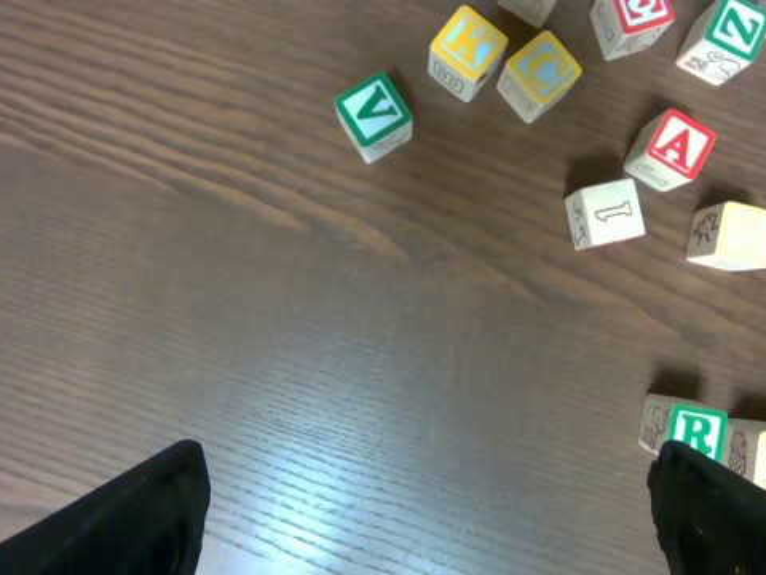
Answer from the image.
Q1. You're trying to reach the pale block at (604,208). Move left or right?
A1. right

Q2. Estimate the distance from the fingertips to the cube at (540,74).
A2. 9.1 in

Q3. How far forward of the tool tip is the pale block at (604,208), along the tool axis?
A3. 7.3 in

